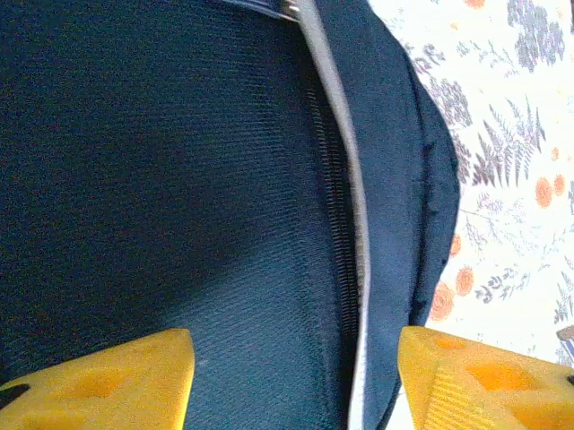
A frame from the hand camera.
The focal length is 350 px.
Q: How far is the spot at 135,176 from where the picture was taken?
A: 3.7 in
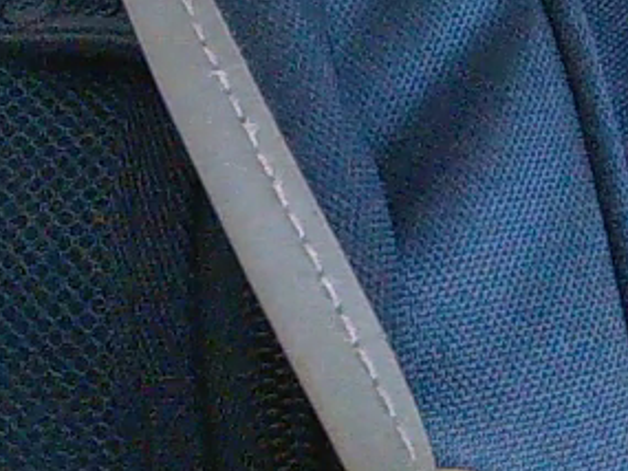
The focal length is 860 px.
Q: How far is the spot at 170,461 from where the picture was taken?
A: 4.0 in
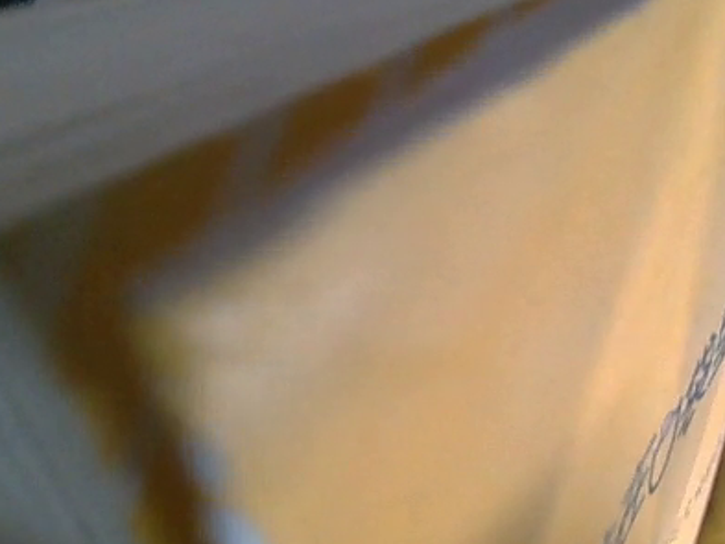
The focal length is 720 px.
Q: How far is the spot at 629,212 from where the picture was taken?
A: 2.4 in
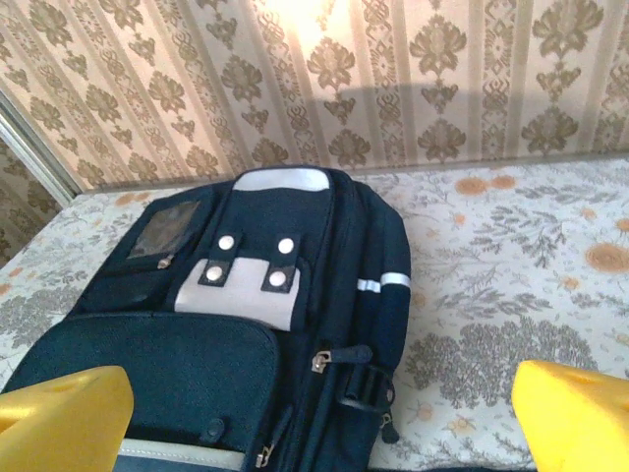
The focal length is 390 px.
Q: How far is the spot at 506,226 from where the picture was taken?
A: 17.6 in
